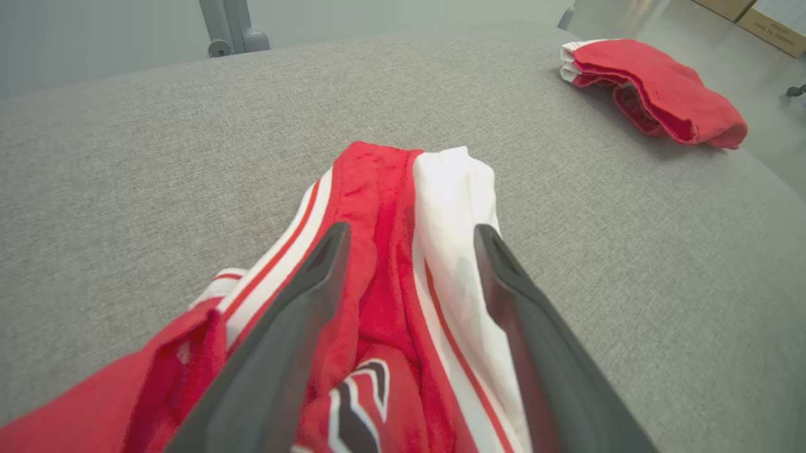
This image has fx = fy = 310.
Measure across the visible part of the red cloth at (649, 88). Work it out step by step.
True size ≈ 18.3 cm
Endpoints: (585, 44), (737, 148)
Size in pixels = √((737 - 585)² + (148 - 44)²) = 184 px
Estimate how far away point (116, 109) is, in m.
0.194
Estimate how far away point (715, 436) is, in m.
0.148
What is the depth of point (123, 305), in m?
0.123
